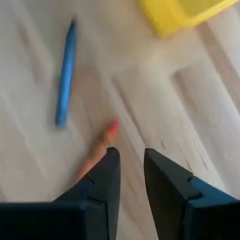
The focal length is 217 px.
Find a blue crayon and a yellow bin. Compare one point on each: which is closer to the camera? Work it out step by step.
Blue crayon: at (65, 73), depth ~ 17.9 cm
Yellow bin: at (181, 13), depth ~ 13.5 cm
Comparison: 13.5 < 17.9
Closer: yellow bin
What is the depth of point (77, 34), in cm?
18.6
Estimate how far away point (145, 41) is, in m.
0.192
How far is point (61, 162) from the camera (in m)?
0.182
